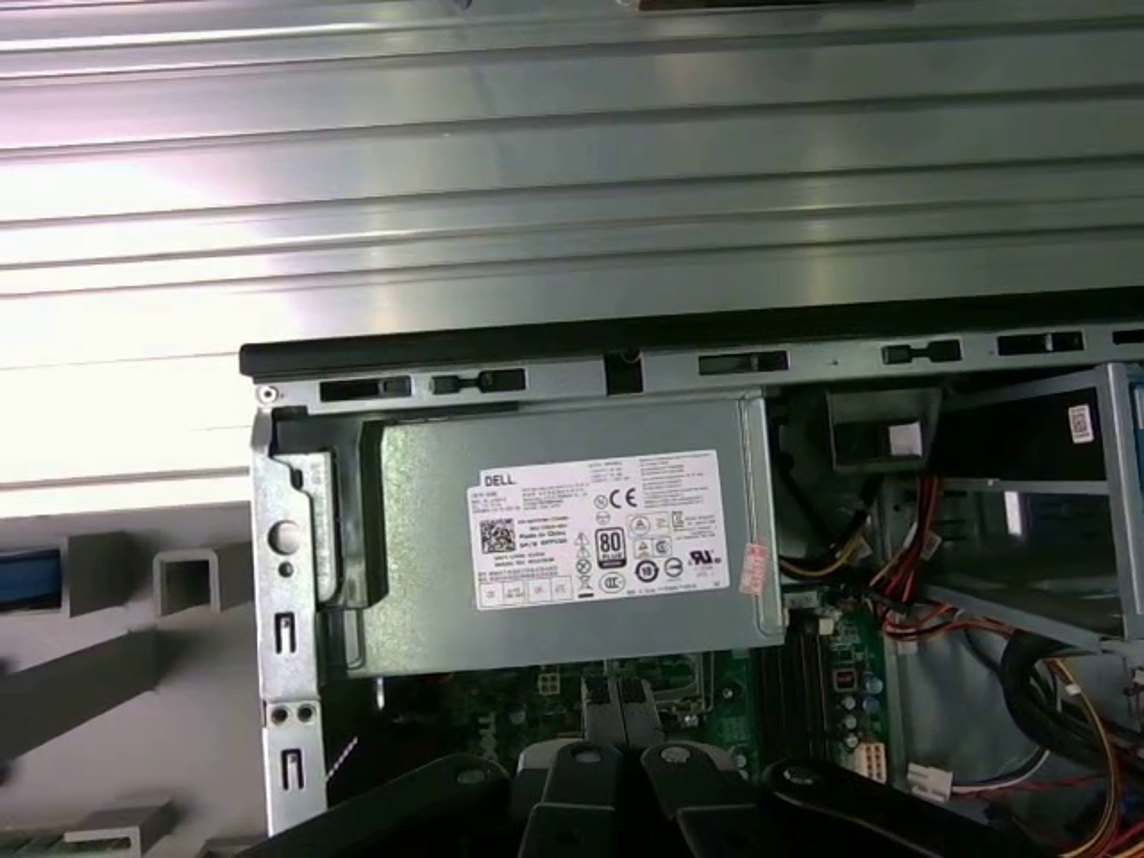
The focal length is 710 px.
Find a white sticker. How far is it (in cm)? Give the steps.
Position in the image: (601, 528)
Opposite edges: (472, 541), (723, 518)
Size in the image = sqrt((723 - 472)^2 + (541 - 518)^2) = 252 px
Actual size: about 7.7 cm
Depth = focal length * actual size / size in the image = 710 * 7.7 / 252 = 21.7 cm
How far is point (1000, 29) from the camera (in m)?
0.393
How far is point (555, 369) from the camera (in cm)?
20.9
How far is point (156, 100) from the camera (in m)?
0.381
